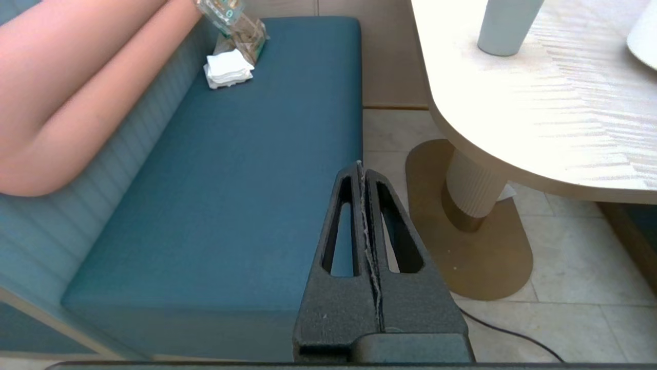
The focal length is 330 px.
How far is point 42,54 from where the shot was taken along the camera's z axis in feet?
1.566

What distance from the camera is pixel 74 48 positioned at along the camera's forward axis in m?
0.525

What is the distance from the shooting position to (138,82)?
66.1 centimetres

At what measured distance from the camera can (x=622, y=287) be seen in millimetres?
1019

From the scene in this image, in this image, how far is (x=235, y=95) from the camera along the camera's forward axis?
91.0 cm

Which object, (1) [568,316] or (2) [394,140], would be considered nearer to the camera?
(1) [568,316]

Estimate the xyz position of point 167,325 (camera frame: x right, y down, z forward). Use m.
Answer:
(-0.277, 0.232, 0.572)

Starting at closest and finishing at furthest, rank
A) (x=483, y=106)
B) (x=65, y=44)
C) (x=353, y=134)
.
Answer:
1. (x=483, y=106)
2. (x=65, y=44)
3. (x=353, y=134)

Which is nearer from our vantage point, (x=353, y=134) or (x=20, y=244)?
(x=20, y=244)

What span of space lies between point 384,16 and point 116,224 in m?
1.200

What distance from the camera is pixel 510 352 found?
0.887 meters

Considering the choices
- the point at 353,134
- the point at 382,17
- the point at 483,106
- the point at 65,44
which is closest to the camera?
the point at 483,106

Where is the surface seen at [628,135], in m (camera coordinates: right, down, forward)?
(0.333, -0.061, 0.369)

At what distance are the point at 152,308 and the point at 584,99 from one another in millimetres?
678

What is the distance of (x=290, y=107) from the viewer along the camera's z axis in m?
0.868

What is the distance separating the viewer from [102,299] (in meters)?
0.528

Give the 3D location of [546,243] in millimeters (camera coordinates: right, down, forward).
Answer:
(735, 178, 1121)

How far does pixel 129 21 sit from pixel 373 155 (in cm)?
97.5

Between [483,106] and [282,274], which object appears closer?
[483,106]

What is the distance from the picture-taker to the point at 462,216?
1.069 m

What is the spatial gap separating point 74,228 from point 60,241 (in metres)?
0.031

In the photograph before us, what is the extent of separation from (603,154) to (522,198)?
1.004 m

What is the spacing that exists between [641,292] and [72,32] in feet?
5.049
